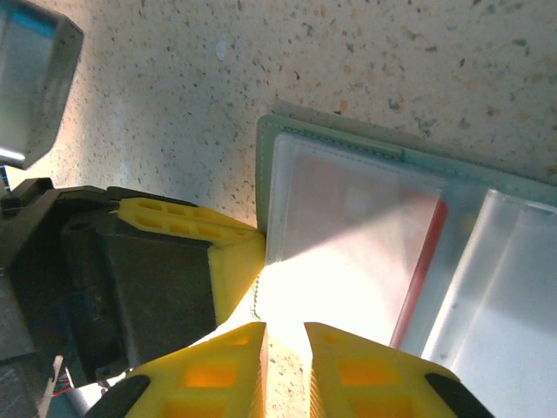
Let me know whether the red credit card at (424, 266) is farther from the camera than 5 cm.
Yes.
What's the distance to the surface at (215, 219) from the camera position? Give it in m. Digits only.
0.153
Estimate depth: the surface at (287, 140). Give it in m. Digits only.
0.126
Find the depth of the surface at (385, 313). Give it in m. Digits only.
0.116
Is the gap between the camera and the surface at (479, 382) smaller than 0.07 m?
No.
